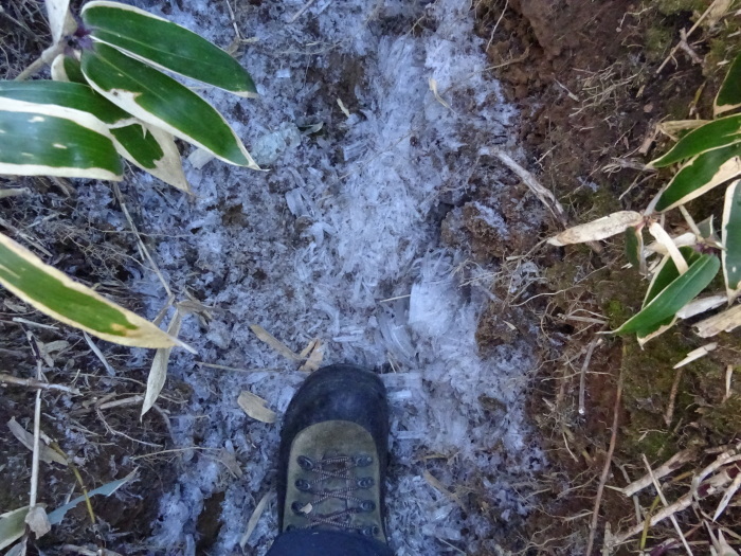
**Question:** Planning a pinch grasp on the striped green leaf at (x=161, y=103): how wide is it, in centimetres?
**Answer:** I'd put it at 4.2 centimetres.

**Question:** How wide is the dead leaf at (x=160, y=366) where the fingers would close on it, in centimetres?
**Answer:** The dead leaf at (x=160, y=366): about 1.6 centimetres.

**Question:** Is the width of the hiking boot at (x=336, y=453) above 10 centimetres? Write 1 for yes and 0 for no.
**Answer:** 1

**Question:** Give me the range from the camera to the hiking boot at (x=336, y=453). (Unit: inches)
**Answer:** Roughly 34.9 inches.

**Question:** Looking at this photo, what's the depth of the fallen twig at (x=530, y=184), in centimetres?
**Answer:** It's roughly 73.2 centimetres from the lens.

